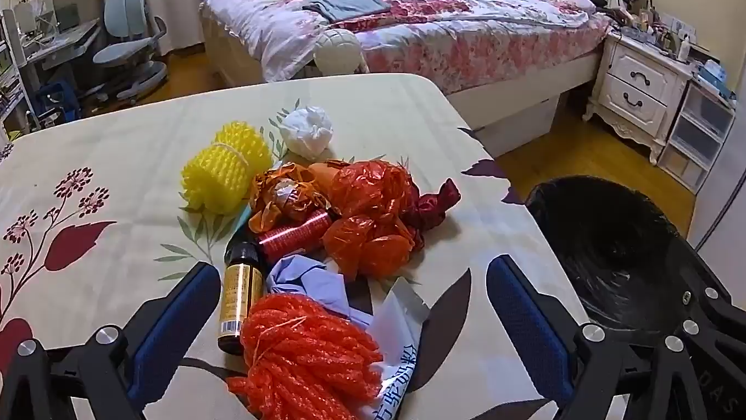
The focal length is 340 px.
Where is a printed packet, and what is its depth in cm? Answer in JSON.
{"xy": [391, 394], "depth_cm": 12.9}
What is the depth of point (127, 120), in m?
0.391
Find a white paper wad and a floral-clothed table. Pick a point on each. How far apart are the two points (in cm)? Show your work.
White paper wad: at (309, 130), depth ≈ 28.5 cm
Floral-clothed table: at (72, 185), depth ≈ 28.3 cm
Difference across the image ≈ 27.9 cm
Depth difference = 28.5 − 28.3 = 0.2 cm
Straight-line distance = √(difference across the image² + depth difference²) = √(27.9² + 0.2²) = 27.9 cm
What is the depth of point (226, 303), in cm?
17.1
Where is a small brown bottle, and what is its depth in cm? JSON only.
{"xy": [237, 295], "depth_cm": 17.3}
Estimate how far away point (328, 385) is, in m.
0.114
